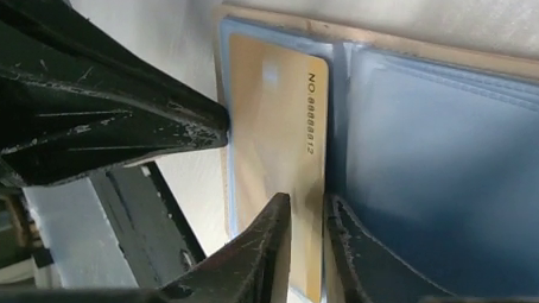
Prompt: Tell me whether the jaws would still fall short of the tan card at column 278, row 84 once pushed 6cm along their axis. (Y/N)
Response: N

